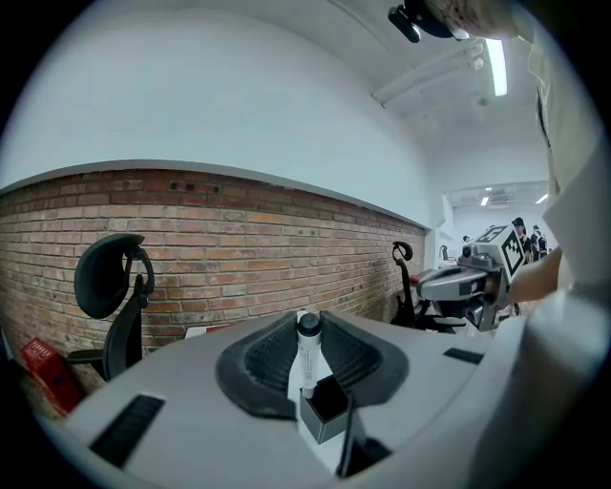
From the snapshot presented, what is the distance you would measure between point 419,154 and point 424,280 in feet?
9.26

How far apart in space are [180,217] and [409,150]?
2433mm

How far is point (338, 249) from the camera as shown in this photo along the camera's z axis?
37.65 inches

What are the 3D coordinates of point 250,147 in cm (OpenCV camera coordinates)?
(-22.8, -39.4, 50.6)

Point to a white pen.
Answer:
(307, 356)

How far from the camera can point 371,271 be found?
1.19m

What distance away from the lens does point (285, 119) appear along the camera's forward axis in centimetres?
58.1

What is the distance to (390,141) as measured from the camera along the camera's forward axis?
46.91 inches

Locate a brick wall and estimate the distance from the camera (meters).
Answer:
(240,249), 0.626 meters

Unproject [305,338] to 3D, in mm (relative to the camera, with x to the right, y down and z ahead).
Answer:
(0, 75, 101)

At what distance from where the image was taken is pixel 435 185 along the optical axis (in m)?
2.38

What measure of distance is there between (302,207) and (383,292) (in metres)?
1.21

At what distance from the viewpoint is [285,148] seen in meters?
0.59

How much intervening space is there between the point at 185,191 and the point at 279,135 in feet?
1.59

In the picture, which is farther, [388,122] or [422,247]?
[422,247]

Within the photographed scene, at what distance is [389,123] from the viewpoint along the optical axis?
4.016 feet

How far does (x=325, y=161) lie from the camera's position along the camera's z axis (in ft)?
2.34

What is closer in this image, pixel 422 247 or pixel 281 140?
pixel 281 140

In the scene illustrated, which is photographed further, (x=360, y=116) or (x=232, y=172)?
(x=360, y=116)

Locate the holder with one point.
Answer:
(325, 410)
